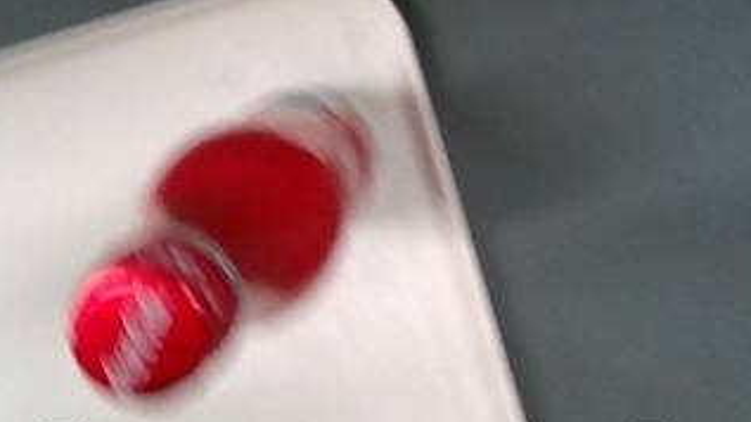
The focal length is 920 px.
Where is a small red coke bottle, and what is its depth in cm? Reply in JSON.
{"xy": [247, 207], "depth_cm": 22.6}
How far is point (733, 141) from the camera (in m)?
0.334
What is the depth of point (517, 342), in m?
0.346
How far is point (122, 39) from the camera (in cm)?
33.4
